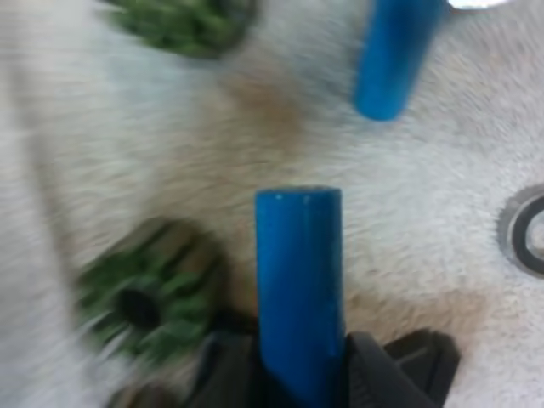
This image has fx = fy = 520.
What's the distance between the blue cylinder at [299, 289] and the point at [171, 348]?
A) 182 millimetres B) 90 millimetres
Answer: B) 90 millimetres
What's the distance between the point at [314, 393] and the point at [518, 271]?
A) 184 millimetres B) 125 millimetres
Answer: B) 125 millimetres
What's the distance between the point at [168, 165] and the point at [282, 129]?
A) 30 millimetres B) 42 millimetres
Answer: B) 42 millimetres
What's the distance between the point at [189, 103] and the point at [435, 120]?
A) 83 millimetres B) 42 millimetres
Answer: A) 83 millimetres
What's the depth to the blue cylinder at [299, 289]?
A) 136 millimetres B) 85 millimetres
Answer: B) 85 millimetres
Range to the point at [282, 129]?
A) 296 millimetres B) 176 millimetres
Answer: B) 176 millimetres
